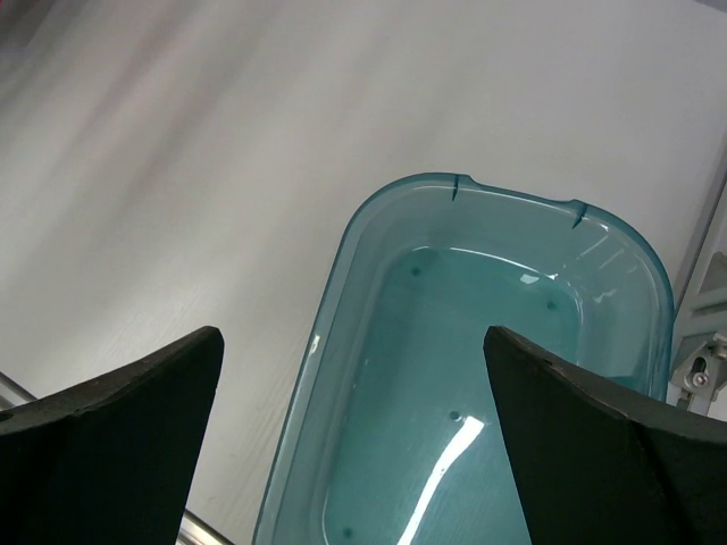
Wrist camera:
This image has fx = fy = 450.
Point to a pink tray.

No pink tray in view

Are the camera and the teal tub at pixel column 437, row 363 more than 60 centimeters apart? Reply YES or NO.

NO

Distance of the spot at pixel column 5, row 397 from the lens?

41.8 centimeters

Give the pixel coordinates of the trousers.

Not in frame

